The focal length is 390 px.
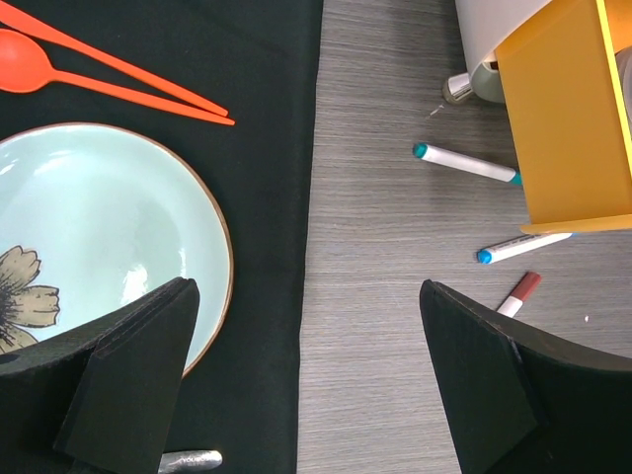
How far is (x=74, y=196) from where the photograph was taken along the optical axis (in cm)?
27.3

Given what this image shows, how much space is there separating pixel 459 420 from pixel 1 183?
30.9 cm

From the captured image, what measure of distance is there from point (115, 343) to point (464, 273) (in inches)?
12.06

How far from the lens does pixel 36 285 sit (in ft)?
0.880

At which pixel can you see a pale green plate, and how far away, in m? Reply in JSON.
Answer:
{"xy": [100, 218], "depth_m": 0.277}

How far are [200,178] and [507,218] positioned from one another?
267 millimetres

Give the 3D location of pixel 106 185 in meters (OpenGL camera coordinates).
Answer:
(-0.151, 0.039, -0.276)

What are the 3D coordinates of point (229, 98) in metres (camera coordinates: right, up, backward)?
(-0.068, 0.109, -0.299)

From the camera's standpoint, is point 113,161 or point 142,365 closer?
point 142,365

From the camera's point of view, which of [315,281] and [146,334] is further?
[315,281]

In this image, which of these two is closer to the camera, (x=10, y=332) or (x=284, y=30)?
(x=10, y=332)

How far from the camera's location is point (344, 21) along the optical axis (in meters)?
0.325

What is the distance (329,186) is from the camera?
1.047ft

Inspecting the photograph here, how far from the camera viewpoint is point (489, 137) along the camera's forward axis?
0.347 m

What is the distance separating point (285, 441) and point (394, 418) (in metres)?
0.093

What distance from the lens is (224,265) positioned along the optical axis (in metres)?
0.278

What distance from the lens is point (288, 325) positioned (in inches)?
11.84

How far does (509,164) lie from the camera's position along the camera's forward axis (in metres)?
0.350
